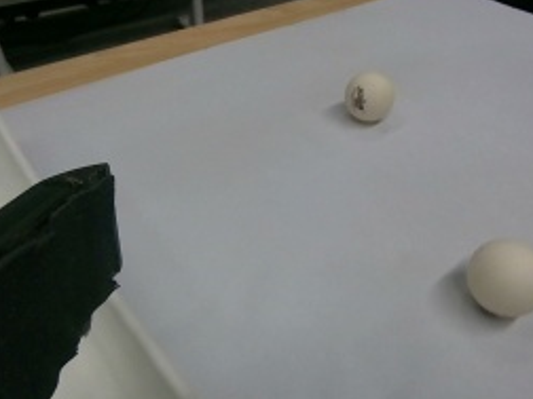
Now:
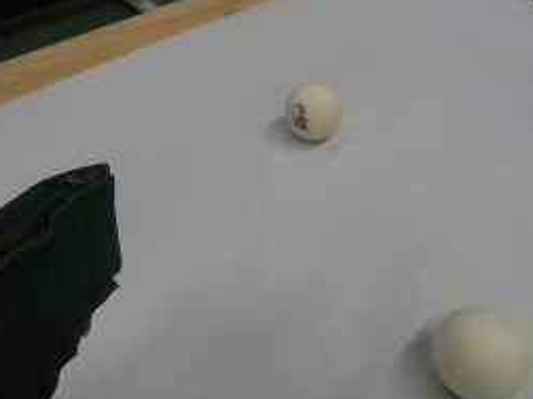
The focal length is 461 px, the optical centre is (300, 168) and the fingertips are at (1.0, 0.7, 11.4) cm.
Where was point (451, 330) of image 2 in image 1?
[481, 255]
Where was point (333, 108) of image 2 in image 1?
[387, 94]
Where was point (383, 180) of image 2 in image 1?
[427, 157]
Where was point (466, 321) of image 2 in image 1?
[494, 249]
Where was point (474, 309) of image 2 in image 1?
[501, 241]
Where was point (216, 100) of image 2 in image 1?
[282, 86]
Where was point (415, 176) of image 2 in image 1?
[455, 156]
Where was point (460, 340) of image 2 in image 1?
[489, 262]
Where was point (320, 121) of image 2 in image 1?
[375, 103]
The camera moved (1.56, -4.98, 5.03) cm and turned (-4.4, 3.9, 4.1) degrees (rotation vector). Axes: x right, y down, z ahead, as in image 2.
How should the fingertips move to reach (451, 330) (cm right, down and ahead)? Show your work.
Match in image 1: (481, 255)
Lens distortion: small
With the camera's turn undone = (481, 255) rotated by (4.4, -3.9, -4.1) degrees = (448, 206)
Shift in y = 206 - 330 = -124 px
Pixels from centre = 206 - 168 = 38 px
Depth = (focal length * move down - pixels from centre * move ahead) / shift = (461 * (-4.98) - 38 * 5.03) / (-124) = (-2295.78 - 191.14) / (-124) = -2486.92 / (-124) = 20.1 cm
Right of the camera = (x - centre x) * depth / focal length = (451 - 300) * 20.1 / 461 = 6.6 cm
Down from the camera = (y - centre y) * depth / focal length = (330 - 168) * 20.1 / 461 = 7.1 cm
From the fingertips = (right, down, depth) - fingertips = (6.6, 7.1, 20.1) - (1.0, 0.7, 11.4) = (5.6, 6.4, 8.7) cm
Between the fingers? no
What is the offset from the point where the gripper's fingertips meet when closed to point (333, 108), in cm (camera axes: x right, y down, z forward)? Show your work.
Match in image 1: (387, 94)
Lens distortion: small
With the camera's turn undone = (387, 94) rotated by (4.4, -3.9, -4.1) degrees = (349, 53)
Shift in y = 53 - 108 = -55 px
Pixels from centre = 53 - 168 = -115 px
Depth = (focal length * move down - pixels from centre * move ahead) / shift = (461 * (-4.98) - (-115) * 5.03) / (-55) = (-2295.78 - (-578.45)) / (-55) = -1717.33 / (-55) = 31.2 cm
Right of the camera = (x - centre x) * depth / focal length = (333 - 300) * 31.2 / 461 = 2.2 cm
Down from the camera = (y - centre y) * depth / focal length = (108 - 168) * 31.2 / 461 = -4.1 cm
From the fingertips = (right, down, depth) - fingertips = (2.2, -4.1, 31.2) - (1.0, 0.7, 11.4) = (1.2, -4.8, 19.8) cm
Between the fingers? no
